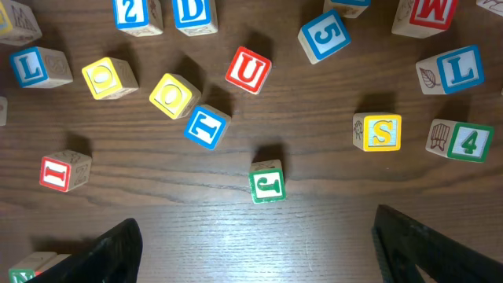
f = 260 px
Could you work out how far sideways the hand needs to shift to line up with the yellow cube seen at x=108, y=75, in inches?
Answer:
Left by 4.9 in
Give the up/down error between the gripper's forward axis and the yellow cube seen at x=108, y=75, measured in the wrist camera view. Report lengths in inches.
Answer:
Up by 1.2 in
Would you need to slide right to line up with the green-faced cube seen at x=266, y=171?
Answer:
Yes
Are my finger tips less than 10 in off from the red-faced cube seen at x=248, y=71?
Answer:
Yes
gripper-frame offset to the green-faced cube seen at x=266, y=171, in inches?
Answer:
Right by 0.6 in / down by 1.9 in / forward by 4.8 in
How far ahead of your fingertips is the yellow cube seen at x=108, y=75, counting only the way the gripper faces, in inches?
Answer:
~6.0 in
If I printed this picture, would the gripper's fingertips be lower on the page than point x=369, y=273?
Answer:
No
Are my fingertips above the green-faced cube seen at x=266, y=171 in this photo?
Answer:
No
